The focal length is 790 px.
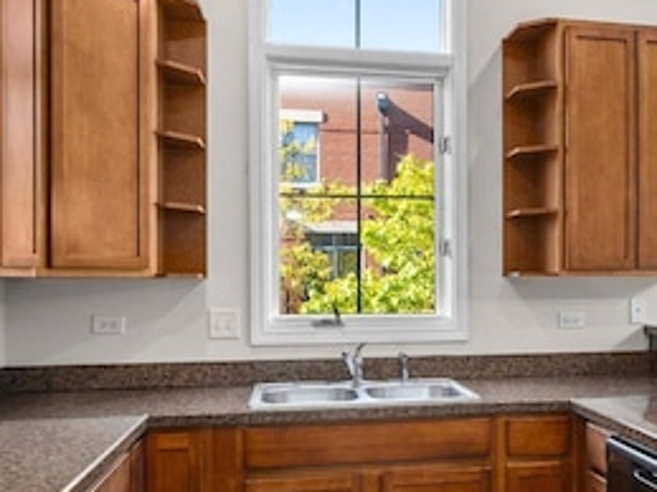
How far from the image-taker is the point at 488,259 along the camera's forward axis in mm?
3438

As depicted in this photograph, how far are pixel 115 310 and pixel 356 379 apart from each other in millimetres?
997

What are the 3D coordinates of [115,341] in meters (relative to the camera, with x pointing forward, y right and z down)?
(3.34, -0.82, 0.39)

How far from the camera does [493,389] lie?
121 inches

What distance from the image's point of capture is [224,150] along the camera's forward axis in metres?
3.40

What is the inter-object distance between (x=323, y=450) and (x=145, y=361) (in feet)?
3.18

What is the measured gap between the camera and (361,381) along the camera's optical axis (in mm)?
3233

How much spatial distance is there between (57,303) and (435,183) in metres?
1.61

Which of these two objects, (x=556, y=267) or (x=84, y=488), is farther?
(x=556, y=267)

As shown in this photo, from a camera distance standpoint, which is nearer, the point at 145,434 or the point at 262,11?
the point at 145,434

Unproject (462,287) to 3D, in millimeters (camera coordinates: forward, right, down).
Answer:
(3416, 601, 186)

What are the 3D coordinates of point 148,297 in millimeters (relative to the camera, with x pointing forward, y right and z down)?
(3355, -698, 215)

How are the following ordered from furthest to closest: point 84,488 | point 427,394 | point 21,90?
point 427,394 → point 21,90 → point 84,488

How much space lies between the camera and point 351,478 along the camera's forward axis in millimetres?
2708

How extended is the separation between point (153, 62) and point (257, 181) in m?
0.63

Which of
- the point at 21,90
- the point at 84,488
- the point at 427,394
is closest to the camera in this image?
the point at 84,488

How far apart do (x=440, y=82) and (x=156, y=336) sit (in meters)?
1.62

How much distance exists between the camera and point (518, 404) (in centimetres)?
275

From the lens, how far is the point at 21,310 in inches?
132

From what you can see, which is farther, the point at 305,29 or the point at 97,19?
the point at 305,29

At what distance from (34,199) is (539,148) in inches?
73.8

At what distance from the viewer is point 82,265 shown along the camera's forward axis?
2.86 m

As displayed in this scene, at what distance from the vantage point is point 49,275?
9.21 ft
